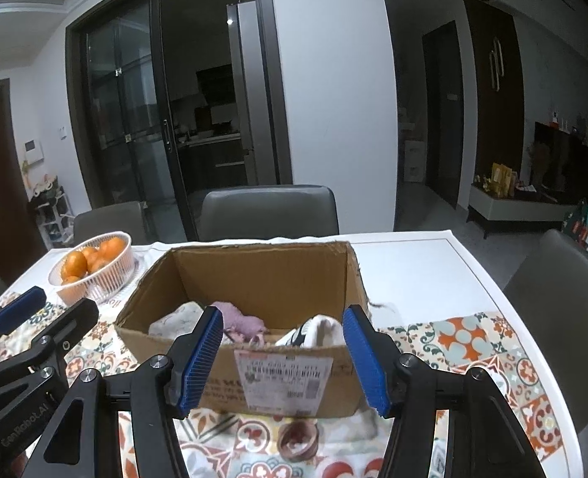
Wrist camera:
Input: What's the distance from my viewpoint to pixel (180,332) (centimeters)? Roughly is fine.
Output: approx. 26 centimeters
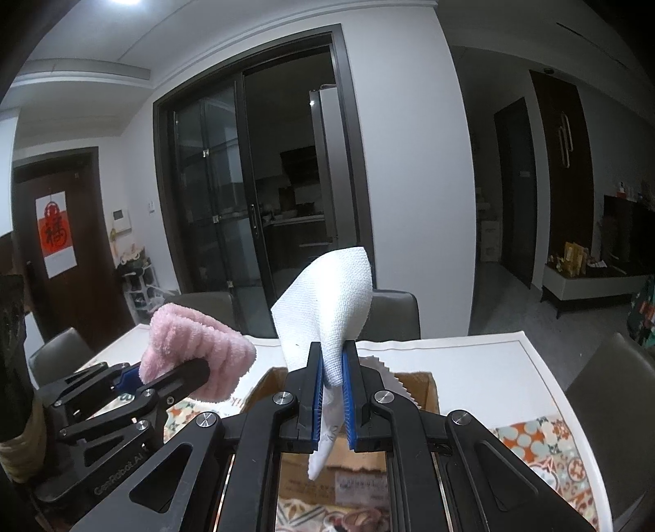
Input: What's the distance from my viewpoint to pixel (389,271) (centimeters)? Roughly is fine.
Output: approx. 141 centimeters
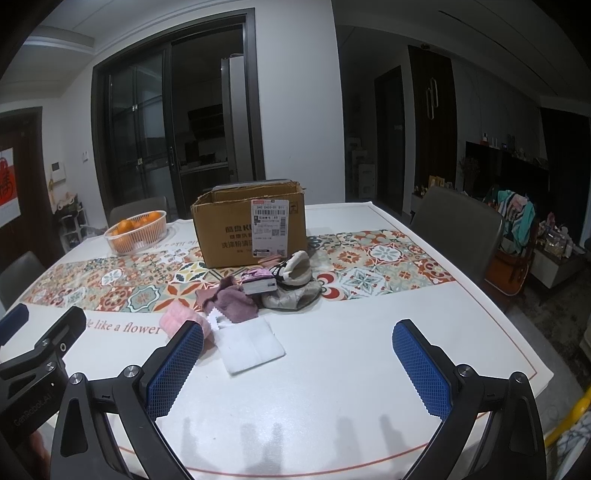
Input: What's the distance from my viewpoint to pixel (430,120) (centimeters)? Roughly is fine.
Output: approx. 213 centimeters
